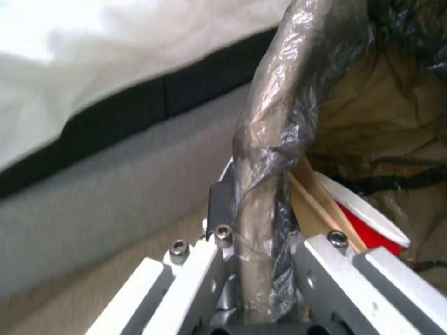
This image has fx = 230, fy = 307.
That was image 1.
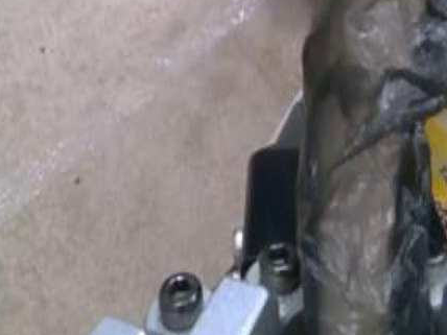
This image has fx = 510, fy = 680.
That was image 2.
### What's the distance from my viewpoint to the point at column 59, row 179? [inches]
Around 22.9 inches

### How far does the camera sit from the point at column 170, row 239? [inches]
Around 21.7 inches

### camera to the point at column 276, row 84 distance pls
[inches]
Around 26.2 inches

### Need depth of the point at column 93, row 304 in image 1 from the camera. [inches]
Around 15.2 inches

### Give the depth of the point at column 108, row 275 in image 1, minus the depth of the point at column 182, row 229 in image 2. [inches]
-5.7 inches

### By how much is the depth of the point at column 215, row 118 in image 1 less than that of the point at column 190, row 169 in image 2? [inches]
8.0 inches

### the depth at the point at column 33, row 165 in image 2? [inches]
Around 23.3 inches

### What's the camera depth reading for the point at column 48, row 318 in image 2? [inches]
Around 19.9 inches

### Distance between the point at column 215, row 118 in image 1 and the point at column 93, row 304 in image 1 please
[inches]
Around 12.4 inches

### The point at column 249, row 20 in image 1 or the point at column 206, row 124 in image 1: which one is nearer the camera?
The point at column 249, row 20 in image 1

